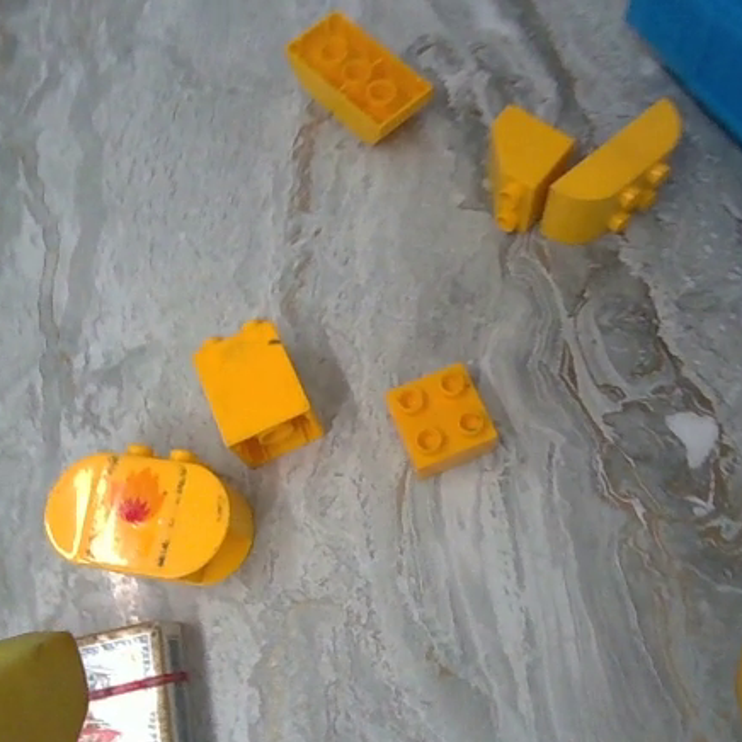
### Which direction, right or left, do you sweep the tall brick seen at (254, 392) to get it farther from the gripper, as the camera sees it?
left

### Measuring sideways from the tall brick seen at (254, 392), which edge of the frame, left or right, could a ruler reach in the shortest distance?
left

